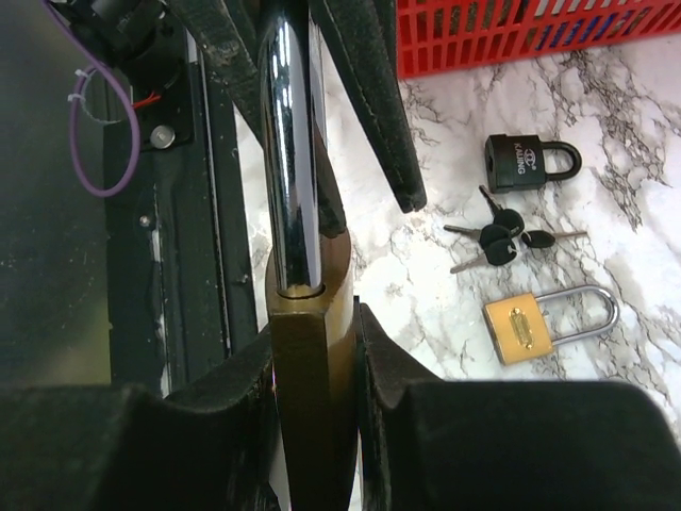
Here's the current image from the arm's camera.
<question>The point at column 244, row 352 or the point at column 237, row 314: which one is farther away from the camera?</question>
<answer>The point at column 237, row 314.</answer>
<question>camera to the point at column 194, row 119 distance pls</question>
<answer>48.5 centimetres.</answer>
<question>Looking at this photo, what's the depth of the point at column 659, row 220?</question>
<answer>39.3 centimetres.</answer>
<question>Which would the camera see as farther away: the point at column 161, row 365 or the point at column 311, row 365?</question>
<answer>The point at column 161, row 365.</answer>
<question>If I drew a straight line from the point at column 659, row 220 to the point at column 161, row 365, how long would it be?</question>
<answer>50.9 centimetres.</answer>
